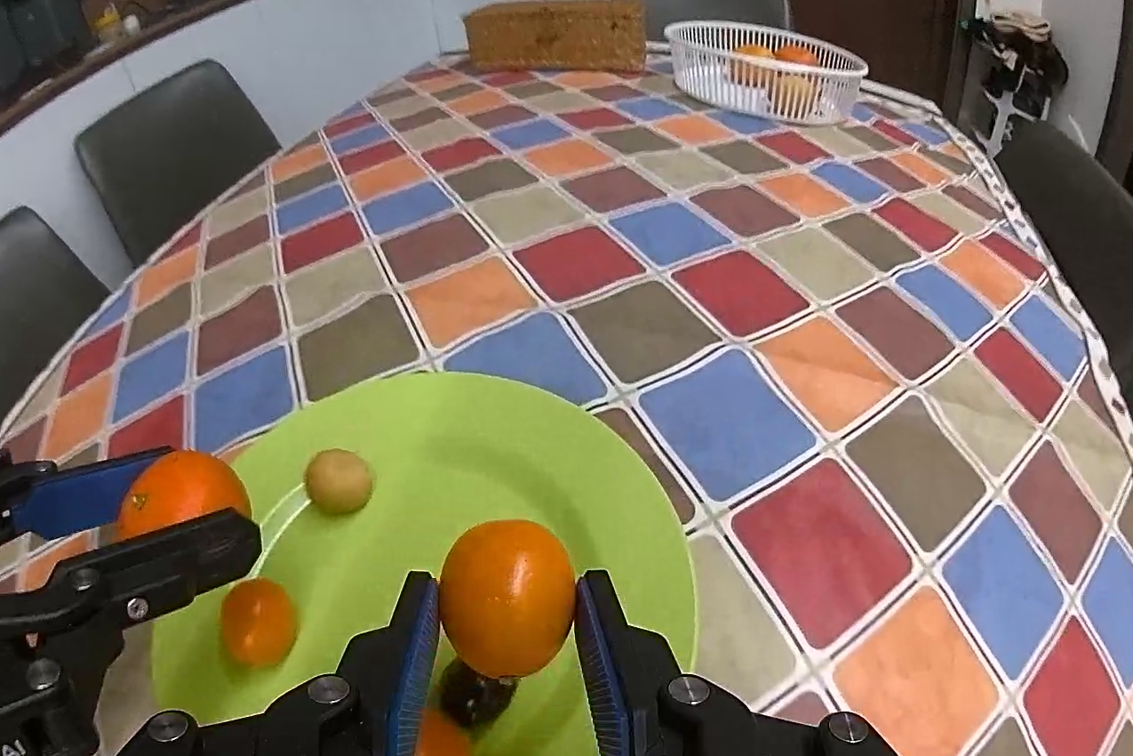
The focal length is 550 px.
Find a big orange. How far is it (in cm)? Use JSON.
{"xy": [506, 578], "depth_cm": 11.5}
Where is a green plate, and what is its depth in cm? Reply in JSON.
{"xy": [461, 449], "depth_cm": 24.4}
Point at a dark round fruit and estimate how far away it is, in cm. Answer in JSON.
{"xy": [471, 698], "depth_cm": 16.1}
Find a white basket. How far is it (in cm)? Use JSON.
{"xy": [713, 72], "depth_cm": 49.5}
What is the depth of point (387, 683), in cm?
8.3
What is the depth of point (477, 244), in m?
0.368
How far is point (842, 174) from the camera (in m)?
0.401
